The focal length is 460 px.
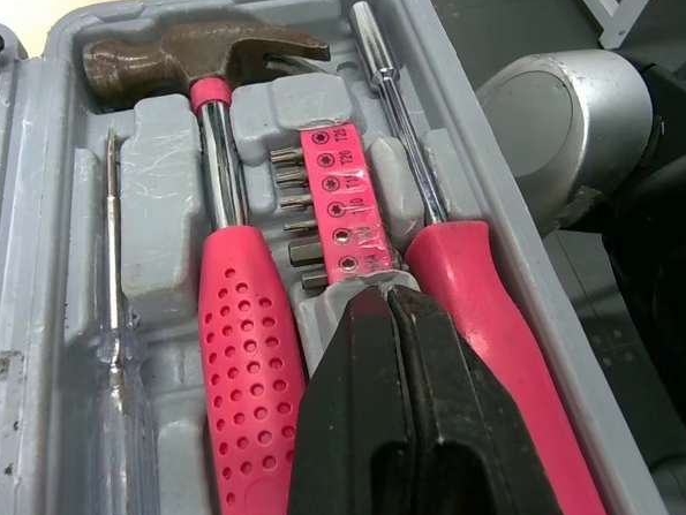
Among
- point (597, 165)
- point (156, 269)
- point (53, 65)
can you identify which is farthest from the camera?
point (597, 165)

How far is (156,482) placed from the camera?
0.311ft

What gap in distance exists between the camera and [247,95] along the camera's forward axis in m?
0.13

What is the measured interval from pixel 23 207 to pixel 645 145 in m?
0.25

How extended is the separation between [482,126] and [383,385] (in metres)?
0.08

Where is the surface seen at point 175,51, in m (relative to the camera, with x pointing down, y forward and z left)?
(-0.061, 0.134, 0.050)

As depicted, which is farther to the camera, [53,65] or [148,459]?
[53,65]

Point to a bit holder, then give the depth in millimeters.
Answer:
(336, 203), 115 millimeters

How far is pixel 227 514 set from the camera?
0.281 ft

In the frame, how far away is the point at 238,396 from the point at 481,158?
81 millimetres

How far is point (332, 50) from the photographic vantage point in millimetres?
154

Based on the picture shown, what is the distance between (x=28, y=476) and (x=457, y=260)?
0.315 feet

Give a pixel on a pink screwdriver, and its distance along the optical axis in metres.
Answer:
(484, 324), 0.094 metres

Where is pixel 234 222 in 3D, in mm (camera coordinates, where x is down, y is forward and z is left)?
(-9, 116, 27)

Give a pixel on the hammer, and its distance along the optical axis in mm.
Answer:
[225, 207], 117 mm

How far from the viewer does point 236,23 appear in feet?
0.46

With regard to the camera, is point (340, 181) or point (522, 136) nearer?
point (340, 181)

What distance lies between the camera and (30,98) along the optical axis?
0.12 metres

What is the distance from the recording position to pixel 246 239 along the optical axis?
0.11 metres

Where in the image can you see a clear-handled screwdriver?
[117,381]

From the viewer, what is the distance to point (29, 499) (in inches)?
3.38
